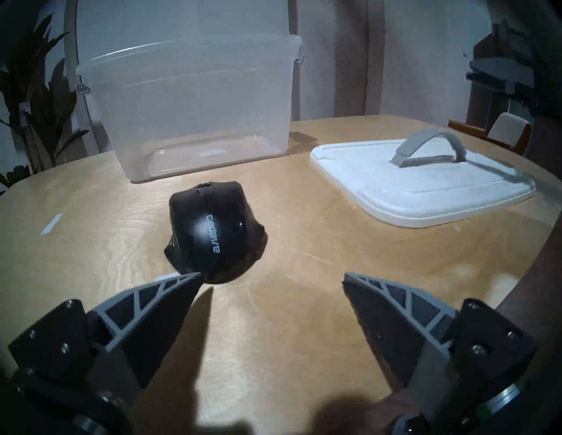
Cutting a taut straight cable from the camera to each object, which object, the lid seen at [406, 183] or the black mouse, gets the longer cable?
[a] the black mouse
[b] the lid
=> [b] the lid
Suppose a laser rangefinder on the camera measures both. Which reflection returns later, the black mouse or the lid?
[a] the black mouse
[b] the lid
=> [b] the lid
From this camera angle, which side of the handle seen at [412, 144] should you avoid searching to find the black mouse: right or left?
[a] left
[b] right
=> [b] right
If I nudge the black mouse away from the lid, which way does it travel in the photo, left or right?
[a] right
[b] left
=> [b] left
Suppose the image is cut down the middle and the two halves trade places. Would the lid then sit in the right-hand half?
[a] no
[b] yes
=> [a] no
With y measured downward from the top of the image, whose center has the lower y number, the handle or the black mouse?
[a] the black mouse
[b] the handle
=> [b] the handle
